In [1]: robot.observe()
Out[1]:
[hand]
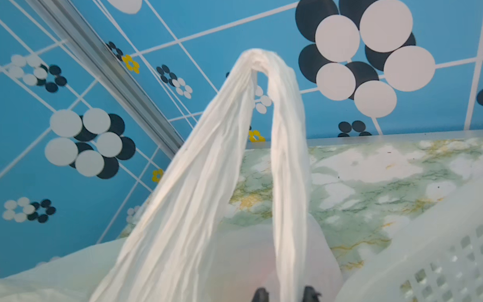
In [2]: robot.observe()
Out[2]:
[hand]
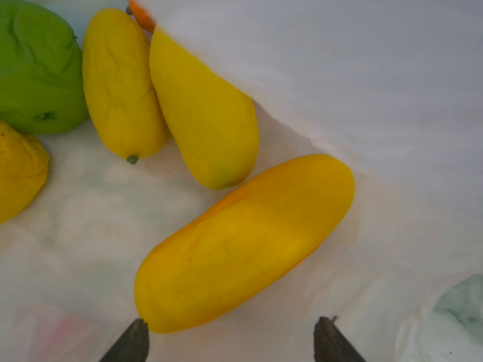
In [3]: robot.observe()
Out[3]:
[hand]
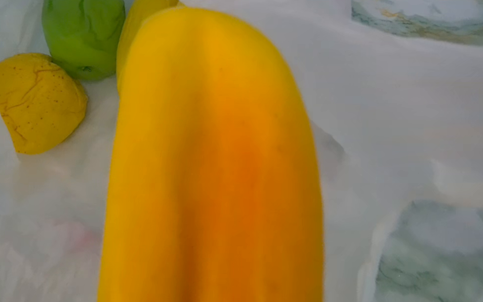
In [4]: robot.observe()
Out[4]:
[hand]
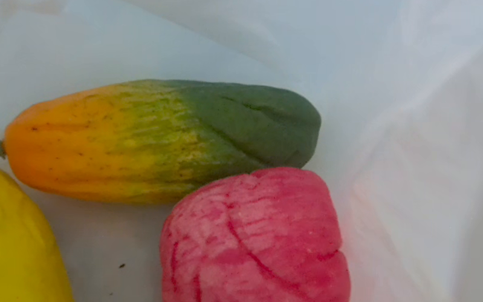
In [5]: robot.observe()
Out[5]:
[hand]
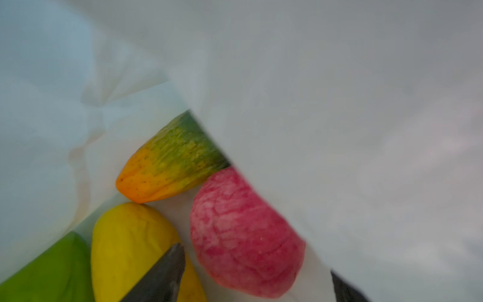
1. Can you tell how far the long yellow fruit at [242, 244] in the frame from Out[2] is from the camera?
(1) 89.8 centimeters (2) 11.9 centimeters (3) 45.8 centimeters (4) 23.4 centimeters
2
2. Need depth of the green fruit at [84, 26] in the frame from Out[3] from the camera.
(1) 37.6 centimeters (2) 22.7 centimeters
2
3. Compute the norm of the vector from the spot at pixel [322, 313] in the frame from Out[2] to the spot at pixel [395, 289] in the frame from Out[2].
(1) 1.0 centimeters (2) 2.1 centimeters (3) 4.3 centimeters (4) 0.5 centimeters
3
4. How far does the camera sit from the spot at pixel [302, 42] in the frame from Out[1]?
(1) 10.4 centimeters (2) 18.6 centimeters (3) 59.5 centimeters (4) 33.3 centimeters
4
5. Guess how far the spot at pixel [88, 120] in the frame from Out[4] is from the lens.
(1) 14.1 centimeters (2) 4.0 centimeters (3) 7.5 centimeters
1
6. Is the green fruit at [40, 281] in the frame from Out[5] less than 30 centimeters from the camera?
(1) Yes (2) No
1
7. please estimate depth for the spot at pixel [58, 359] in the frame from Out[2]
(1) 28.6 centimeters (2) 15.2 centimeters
2
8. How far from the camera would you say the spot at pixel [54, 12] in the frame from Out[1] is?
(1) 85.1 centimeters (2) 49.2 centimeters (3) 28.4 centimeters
2
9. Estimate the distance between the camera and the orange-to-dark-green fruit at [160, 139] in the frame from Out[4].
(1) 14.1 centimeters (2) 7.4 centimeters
1
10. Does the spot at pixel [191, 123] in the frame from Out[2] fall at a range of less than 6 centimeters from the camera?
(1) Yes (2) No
2
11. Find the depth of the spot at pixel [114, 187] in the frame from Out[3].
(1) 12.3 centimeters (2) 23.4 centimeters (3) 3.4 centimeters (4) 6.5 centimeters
4
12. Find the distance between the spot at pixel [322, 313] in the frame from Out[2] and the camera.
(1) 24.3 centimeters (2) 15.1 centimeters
2
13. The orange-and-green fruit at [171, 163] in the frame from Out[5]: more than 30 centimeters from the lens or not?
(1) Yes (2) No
2
